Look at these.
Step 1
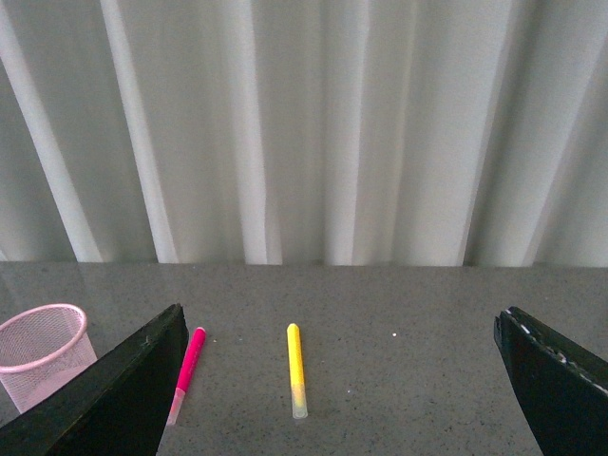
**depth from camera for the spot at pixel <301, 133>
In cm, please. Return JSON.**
{"answer_cm": 57.0}

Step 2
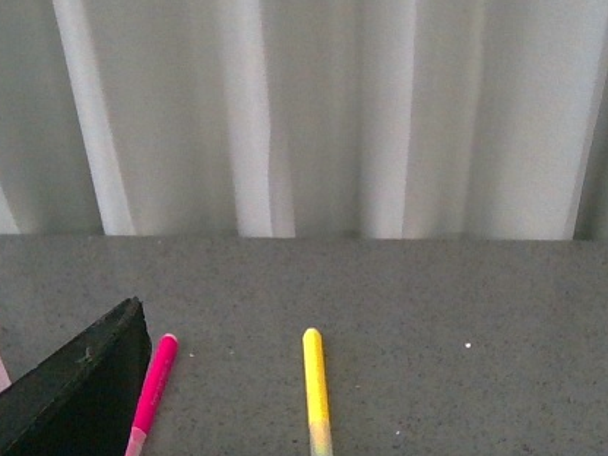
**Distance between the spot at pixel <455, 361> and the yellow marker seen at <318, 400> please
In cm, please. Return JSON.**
{"answer_cm": 12.2}

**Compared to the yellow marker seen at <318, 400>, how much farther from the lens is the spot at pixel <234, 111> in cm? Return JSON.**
{"answer_cm": 14.3}

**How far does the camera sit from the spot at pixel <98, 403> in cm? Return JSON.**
{"answer_cm": 8.6}

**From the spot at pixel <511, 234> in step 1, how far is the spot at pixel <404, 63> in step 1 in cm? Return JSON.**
{"answer_cm": 32.5}

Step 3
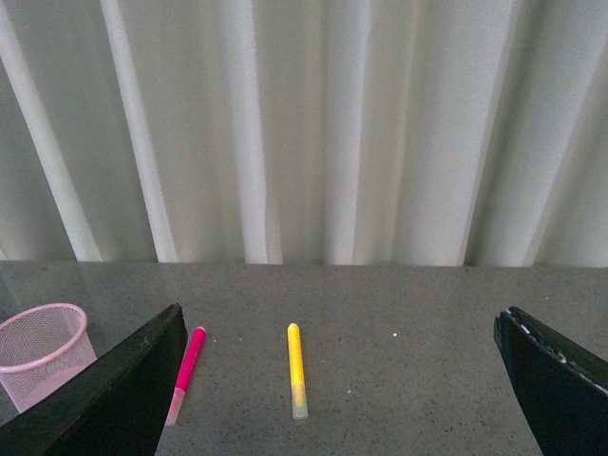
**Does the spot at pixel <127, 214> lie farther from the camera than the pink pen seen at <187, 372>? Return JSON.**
{"answer": true}

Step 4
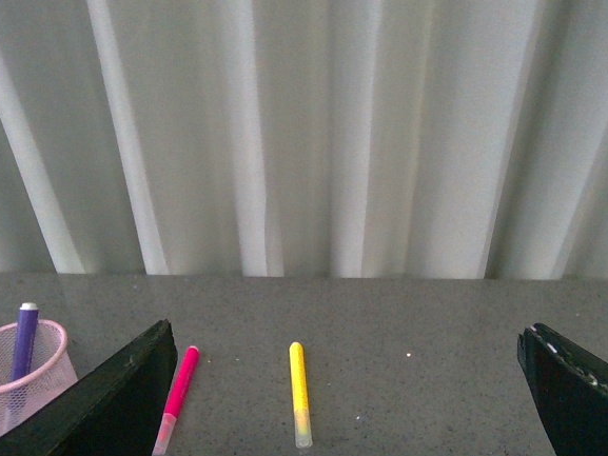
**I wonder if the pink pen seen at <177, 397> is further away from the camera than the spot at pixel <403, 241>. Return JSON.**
{"answer": false}

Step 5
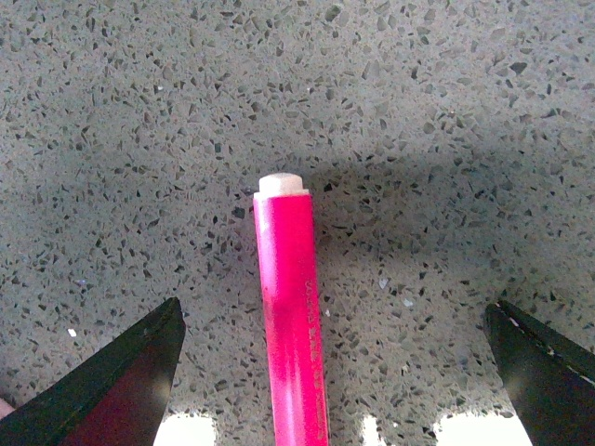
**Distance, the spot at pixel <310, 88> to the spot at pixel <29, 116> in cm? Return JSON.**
{"answer_cm": 8.7}

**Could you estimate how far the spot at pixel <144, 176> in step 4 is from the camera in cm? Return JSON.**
{"answer_cm": 56.8}

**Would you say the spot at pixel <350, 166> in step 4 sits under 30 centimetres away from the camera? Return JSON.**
{"answer": false}

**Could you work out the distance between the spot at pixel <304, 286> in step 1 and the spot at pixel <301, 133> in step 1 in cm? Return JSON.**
{"answer_cm": 23.5}

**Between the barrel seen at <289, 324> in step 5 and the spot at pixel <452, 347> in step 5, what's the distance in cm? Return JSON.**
{"answer_cm": 4.7}

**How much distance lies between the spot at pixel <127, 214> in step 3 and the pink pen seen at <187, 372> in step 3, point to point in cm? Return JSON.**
{"answer_cm": 34.4}

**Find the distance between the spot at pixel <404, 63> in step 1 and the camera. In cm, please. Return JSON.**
{"answer_cm": 51.5}

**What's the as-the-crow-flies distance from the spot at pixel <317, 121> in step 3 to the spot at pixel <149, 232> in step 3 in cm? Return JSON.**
{"answer_cm": 35.8}

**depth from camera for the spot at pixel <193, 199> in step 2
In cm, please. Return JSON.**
{"answer_cm": 68.6}

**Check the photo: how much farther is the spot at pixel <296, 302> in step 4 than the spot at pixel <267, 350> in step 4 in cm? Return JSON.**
{"answer_cm": 8.6}

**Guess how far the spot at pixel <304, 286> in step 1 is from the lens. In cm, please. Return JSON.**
{"answer_cm": 59.5}

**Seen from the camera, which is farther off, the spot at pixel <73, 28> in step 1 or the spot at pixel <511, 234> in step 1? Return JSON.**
{"answer": "spot at pixel <511, 234> in step 1"}

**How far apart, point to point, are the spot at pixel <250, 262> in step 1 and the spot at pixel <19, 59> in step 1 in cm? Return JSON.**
{"answer_cm": 42.9}

